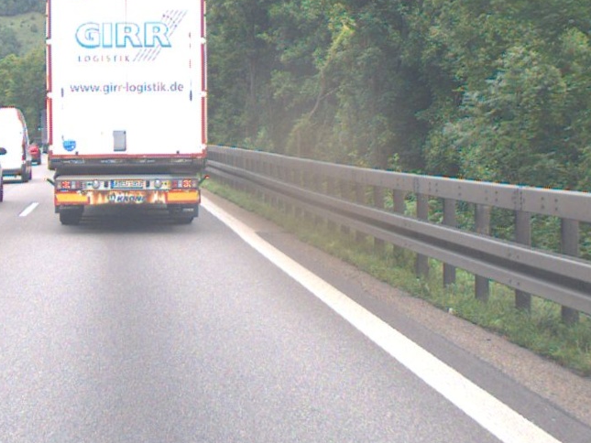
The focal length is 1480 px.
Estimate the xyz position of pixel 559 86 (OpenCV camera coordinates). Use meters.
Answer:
(5.63, -2.79, 32.40)

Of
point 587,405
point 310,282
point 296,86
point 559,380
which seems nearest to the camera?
point 587,405

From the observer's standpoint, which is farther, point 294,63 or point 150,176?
point 294,63

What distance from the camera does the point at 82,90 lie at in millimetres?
22579

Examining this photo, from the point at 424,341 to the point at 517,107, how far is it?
2289 centimetres

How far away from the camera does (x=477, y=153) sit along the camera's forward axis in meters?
33.0

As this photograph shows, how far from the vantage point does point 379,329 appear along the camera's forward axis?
39.7 feet

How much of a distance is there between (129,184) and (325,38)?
3526cm

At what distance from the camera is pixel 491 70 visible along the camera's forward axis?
110 feet

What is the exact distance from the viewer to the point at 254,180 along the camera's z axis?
106ft

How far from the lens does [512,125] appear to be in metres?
29.8

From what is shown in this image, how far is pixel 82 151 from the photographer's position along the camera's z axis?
22674 millimetres

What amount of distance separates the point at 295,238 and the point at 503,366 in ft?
43.4

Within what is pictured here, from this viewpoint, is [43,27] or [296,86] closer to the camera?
[43,27]

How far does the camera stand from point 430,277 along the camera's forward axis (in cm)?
1510

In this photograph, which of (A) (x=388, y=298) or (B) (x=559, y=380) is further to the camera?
(A) (x=388, y=298)

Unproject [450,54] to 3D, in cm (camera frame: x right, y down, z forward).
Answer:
(422, -437, 4089)

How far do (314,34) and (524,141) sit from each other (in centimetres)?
3060

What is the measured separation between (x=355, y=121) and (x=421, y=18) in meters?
9.17

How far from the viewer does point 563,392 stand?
9306 millimetres

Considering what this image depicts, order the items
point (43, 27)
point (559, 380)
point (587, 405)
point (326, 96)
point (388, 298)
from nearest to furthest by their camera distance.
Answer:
point (587, 405) → point (559, 380) → point (388, 298) → point (43, 27) → point (326, 96)

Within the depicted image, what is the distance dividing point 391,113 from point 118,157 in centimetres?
2217

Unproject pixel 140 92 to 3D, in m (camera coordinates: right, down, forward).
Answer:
(-2.38, -1.90, 22.73)
